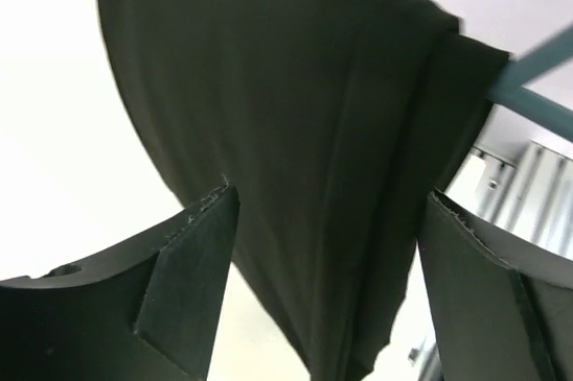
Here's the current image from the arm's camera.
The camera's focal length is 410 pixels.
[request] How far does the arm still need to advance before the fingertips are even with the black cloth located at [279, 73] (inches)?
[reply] 1.5
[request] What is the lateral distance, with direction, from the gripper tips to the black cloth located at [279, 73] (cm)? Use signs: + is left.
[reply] +1.7
